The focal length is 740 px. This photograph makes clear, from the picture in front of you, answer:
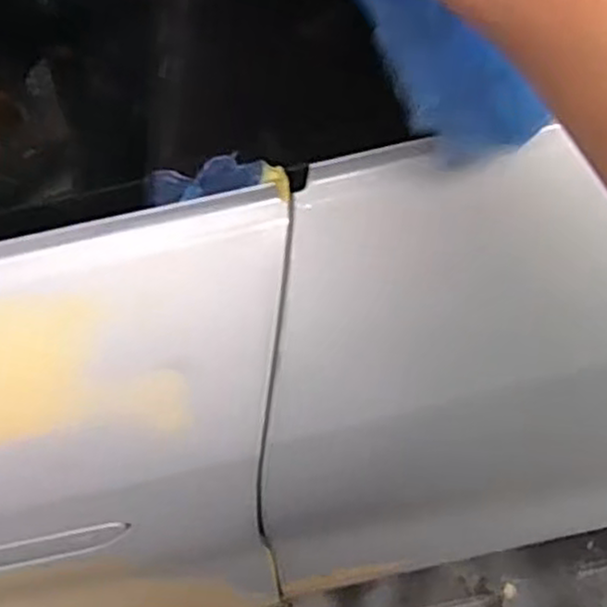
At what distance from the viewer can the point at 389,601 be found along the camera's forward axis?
1.319 metres

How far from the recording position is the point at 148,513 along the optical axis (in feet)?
1.623

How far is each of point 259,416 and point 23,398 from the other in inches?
5.36

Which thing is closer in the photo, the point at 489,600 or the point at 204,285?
the point at 204,285

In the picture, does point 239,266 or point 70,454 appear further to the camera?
point 70,454

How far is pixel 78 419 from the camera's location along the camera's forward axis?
1.466 ft

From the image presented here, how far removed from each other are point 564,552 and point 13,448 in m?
1.166

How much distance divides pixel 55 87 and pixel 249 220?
18.12 inches

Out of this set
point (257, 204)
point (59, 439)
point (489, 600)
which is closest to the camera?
point (257, 204)

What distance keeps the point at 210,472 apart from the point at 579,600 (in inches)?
43.15

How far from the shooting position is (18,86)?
0.763 m

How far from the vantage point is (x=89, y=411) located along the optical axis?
1.459ft

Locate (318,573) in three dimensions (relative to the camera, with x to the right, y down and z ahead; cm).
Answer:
(1.7, 30.9, 83.3)

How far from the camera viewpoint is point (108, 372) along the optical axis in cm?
43.2

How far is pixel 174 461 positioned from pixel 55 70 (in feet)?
1.596

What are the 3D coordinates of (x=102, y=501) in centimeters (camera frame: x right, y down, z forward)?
(-12.7, 12.7, 47.7)

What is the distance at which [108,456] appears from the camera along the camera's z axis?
0.454m

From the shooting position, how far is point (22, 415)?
0.447 meters

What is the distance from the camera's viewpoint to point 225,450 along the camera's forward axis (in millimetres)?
446

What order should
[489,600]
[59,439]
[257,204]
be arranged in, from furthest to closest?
[489,600]
[59,439]
[257,204]

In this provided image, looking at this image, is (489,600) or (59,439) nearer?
(59,439)

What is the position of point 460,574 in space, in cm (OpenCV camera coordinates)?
(29.1, 50.4, 132.9)
